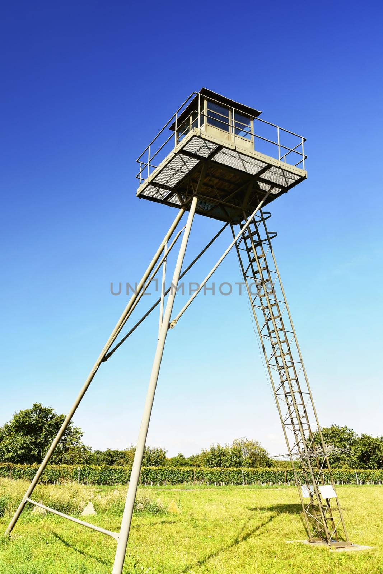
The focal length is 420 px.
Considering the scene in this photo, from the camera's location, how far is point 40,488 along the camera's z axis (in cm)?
2027

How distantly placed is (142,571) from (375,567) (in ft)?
17.6

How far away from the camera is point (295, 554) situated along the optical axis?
10781 millimetres

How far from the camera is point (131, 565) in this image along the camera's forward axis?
9.23 m

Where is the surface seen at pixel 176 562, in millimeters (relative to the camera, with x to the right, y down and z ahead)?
(-353, 6443, 9758)

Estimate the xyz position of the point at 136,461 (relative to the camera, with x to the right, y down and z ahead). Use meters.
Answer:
(-1.11, 3.52, 8.43)

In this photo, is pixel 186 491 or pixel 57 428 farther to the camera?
pixel 57 428

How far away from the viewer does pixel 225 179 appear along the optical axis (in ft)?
44.4

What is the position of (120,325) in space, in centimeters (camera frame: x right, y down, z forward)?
(-212, 116, 1250)

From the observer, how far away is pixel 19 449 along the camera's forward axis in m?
45.0

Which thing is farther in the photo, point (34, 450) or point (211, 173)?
point (34, 450)

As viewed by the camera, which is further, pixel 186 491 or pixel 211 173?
pixel 186 491

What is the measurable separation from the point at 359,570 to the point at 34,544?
8.40 meters

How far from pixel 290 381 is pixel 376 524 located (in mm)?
7320

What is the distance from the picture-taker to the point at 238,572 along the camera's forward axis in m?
9.16

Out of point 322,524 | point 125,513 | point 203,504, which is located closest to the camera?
point 125,513

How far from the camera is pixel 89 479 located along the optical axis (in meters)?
38.4

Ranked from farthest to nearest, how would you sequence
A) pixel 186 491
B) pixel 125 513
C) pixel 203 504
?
1. pixel 186 491
2. pixel 203 504
3. pixel 125 513

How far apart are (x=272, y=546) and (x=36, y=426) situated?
40.9m

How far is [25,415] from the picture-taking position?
4634 cm

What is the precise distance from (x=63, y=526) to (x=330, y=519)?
8927 mm

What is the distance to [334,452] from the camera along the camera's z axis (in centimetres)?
1246

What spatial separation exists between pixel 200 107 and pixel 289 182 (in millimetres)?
3658
